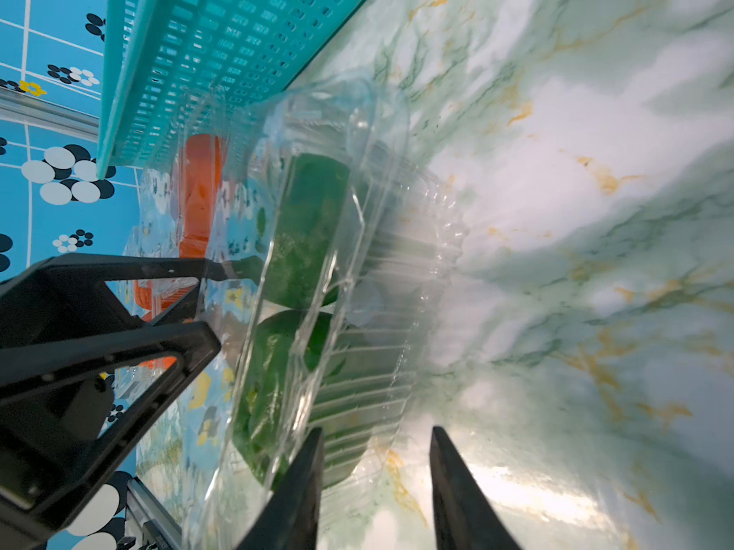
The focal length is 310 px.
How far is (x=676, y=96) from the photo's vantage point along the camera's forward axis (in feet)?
0.308

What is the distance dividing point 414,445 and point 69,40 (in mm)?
818

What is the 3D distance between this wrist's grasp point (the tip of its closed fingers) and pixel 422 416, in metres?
0.059

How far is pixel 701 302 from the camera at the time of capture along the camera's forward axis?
0.088m

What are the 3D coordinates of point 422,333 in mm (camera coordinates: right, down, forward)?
(27, 26, 148)

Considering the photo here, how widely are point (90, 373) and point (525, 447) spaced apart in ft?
0.523

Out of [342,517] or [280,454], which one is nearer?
[280,454]

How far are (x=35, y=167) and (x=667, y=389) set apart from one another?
95.1cm

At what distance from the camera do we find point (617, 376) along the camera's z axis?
0.327 feet

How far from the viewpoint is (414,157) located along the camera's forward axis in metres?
0.161

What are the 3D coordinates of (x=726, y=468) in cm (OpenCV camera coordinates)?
(9.7, 4.9, 8.3)

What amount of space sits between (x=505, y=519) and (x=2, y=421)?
17.8 centimetres

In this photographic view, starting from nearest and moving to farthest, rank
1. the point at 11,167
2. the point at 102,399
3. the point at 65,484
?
1. the point at 65,484
2. the point at 102,399
3. the point at 11,167

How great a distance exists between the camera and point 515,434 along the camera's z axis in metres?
0.119

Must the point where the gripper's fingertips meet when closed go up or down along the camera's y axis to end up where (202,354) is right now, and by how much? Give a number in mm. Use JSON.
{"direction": "up", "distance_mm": 18}

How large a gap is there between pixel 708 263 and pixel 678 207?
1.7 cm

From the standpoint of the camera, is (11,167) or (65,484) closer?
(65,484)

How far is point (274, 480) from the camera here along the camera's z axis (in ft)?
0.376

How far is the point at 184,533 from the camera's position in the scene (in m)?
0.377

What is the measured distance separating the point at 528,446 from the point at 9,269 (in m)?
0.860

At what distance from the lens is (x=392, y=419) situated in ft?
0.505

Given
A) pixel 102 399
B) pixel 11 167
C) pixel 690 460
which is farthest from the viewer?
pixel 11 167

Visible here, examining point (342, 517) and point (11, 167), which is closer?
point (342, 517)

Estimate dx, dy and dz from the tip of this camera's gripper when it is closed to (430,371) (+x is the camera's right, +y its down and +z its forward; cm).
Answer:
(2.9, -0.6, 5.0)

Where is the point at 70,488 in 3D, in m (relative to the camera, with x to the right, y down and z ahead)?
(-0.107, 0.072, 0.113)

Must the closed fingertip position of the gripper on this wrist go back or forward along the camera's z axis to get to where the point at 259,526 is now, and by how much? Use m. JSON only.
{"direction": "back", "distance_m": 0.035}

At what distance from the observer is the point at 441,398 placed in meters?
0.141
